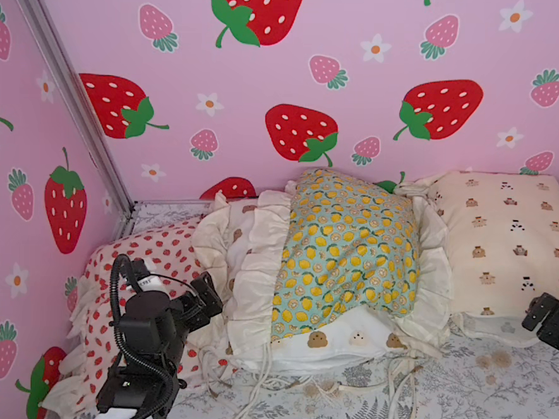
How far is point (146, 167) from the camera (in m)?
1.184
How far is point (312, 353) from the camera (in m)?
0.903
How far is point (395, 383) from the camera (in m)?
0.919
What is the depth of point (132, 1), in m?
0.875
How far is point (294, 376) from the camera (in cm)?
92.4
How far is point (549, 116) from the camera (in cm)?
108.4
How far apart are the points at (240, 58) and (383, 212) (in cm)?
44.0
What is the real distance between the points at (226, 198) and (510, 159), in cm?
73.2
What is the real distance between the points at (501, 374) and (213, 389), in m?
0.579
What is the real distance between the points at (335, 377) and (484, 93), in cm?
71.1
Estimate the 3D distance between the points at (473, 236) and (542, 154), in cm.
34.0
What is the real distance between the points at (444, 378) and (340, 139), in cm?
61.4
